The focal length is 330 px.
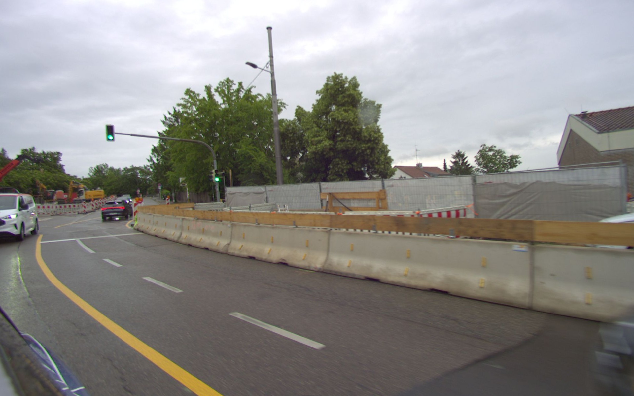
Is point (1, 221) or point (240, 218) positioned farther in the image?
point (1, 221)

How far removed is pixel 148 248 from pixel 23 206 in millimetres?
9018

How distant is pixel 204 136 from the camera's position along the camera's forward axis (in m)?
31.4

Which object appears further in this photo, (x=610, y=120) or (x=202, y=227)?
(x=610, y=120)

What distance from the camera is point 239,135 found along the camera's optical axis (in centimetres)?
2666

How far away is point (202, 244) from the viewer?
10.00 metres

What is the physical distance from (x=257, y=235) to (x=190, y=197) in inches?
1346

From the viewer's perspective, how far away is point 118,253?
9032 mm

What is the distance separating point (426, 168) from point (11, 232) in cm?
7280

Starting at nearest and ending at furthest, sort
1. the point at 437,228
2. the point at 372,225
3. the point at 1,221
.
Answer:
1. the point at 437,228
2. the point at 372,225
3. the point at 1,221

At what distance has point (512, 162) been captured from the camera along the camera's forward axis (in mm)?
33587

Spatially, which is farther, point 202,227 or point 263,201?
point 263,201

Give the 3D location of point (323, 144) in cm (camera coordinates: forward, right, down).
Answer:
(1594, 55, -249)

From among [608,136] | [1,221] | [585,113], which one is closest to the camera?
[1,221]

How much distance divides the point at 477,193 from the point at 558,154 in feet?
65.8

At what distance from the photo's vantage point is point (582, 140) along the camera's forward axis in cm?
1818

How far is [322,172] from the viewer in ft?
62.8

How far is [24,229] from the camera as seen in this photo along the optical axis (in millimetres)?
13888

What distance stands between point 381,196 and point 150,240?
876cm

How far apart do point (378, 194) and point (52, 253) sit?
1077 cm

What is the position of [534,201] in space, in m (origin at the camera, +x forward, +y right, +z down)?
(9.05, 6.11, 0.12)

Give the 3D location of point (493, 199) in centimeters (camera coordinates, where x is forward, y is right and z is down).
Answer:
(980, 540, 6)

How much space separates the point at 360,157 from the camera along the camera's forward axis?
733 inches
